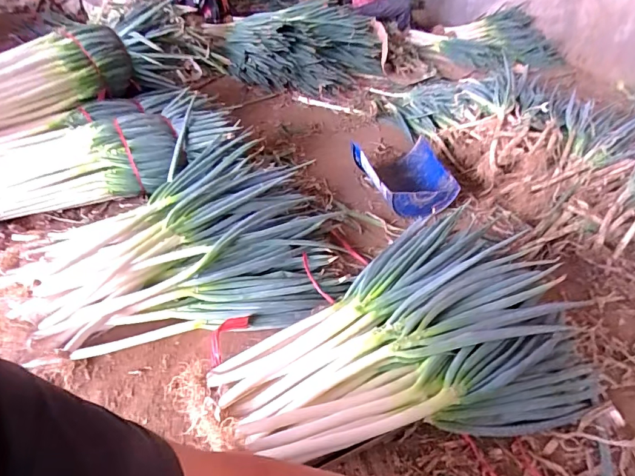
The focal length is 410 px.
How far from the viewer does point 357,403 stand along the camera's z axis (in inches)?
29.49

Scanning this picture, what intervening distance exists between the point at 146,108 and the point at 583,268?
5.942 ft

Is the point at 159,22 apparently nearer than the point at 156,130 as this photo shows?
No

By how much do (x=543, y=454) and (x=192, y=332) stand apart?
852 mm

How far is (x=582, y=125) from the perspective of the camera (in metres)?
2.008

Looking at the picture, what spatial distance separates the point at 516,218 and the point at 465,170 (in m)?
0.375

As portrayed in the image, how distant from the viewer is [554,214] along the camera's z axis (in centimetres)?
158.8

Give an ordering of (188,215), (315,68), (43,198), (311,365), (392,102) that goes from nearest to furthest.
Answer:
(311,365)
(188,215)
(43,198)
(392,102)
(315,68)

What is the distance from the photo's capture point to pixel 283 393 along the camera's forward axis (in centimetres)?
77.9

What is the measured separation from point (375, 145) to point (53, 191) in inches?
55.01

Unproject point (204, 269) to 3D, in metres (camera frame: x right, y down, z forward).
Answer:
(-0.298, 0.084, 1.086)

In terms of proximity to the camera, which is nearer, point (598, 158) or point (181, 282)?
point (181, 282)

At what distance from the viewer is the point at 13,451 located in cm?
18.9

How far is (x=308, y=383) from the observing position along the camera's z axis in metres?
0.794

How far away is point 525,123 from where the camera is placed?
189.7 cm

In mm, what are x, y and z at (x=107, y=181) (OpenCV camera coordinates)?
(-706, -188, 1385)

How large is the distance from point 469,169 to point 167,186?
4.247 feet

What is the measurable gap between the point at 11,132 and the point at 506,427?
5.956ft

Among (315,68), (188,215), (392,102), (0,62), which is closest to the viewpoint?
(188,215)

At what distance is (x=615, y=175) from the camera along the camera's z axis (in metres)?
1.752

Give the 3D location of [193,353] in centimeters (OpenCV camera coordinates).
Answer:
(-30.6, 28.5, 101.9)

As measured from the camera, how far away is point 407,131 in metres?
2.376
